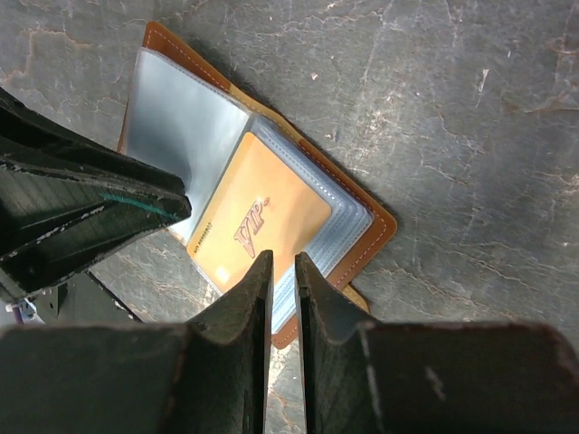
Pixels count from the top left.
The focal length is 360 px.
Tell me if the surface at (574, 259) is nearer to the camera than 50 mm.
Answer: no
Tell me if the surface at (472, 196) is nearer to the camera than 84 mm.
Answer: no
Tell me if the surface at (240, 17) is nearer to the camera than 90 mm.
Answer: no
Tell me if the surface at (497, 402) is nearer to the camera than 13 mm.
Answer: no
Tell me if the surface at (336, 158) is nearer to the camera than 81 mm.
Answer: no
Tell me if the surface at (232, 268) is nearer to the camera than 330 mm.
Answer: yes
